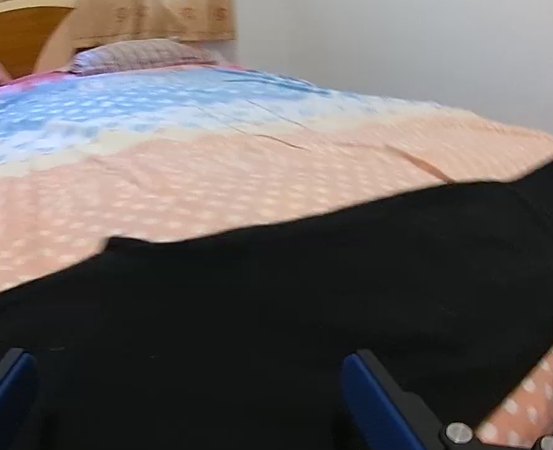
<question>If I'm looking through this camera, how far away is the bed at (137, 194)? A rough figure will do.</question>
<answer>The depth is 30 centimeters.</answer>
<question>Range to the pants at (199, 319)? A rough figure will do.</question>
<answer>About 16 centimeters from the camera.</answer>
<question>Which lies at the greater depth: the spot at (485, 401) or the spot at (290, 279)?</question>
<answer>It would be the spot at (290, 279).</answer>
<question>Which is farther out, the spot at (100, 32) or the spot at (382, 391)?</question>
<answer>I think the spot at (100, 32).</answer>
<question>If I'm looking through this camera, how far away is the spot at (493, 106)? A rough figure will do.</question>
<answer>Looks like 134 centimeters.</answer>
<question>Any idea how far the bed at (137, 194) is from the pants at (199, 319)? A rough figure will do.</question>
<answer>Roughly 17 centimeters in a straight line.</answer>
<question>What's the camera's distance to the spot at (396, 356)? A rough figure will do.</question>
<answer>Its depth is about 16 centimeters.</answer>
